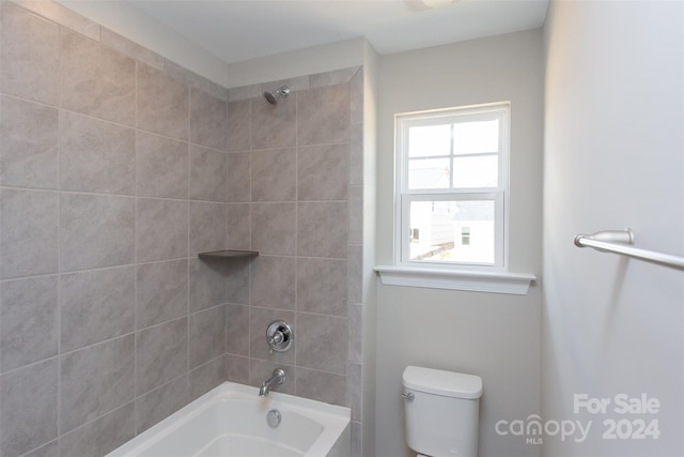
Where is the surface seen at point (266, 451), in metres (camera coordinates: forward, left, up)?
(1.89, 0.43, -1.26)

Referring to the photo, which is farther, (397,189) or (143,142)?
(397,189)

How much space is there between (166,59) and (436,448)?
2.41 meters

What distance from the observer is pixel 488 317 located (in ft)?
5.87

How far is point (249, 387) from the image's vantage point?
2.08 meters

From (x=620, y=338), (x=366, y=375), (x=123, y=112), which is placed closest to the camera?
(x=620, y=338)

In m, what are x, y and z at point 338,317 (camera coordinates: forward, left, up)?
(1.86, 0.02, -0.49)

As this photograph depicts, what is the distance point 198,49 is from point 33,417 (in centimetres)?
188

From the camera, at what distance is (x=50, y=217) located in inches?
49.8

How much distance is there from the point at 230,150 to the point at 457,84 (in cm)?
142

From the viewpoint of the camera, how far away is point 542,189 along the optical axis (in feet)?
5.58

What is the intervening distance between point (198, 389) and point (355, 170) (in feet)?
5.07

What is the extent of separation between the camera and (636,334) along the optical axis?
62cm

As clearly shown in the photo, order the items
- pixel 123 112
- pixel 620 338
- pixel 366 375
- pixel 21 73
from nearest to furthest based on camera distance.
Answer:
1. pixel 620 338
2. pixel 21 73
3. pixel 123 112
4. pixel 366 375

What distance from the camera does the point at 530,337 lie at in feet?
5.66

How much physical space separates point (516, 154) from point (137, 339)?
2.11 metres

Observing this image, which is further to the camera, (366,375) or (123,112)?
(366,375)

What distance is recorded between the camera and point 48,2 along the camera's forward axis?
4.10ft

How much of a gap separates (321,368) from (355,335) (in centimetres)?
30

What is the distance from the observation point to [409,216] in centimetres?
205

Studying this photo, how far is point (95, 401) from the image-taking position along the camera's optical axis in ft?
4.64

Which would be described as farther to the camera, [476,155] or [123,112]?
[476,155]

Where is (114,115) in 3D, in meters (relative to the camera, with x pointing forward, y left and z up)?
(1.49, 1.01, 0.50)
